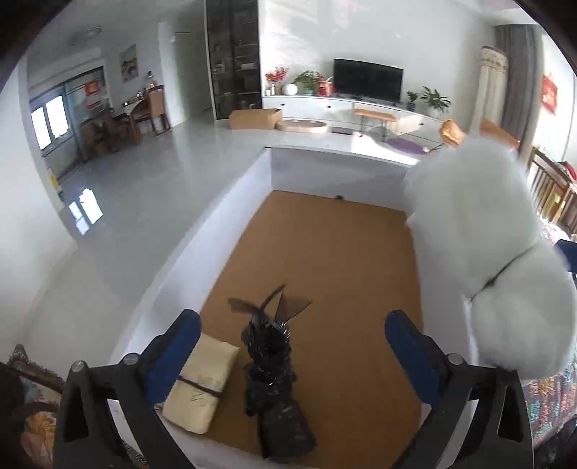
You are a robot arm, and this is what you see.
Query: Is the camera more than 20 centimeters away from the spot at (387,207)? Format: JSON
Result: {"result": true}
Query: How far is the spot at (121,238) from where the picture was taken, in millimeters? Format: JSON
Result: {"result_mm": 1313}
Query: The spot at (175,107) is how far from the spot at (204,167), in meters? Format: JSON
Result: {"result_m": 2.540}
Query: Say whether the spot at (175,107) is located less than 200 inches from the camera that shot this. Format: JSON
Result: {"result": true}
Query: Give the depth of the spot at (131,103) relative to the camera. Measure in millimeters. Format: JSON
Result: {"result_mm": 2430}
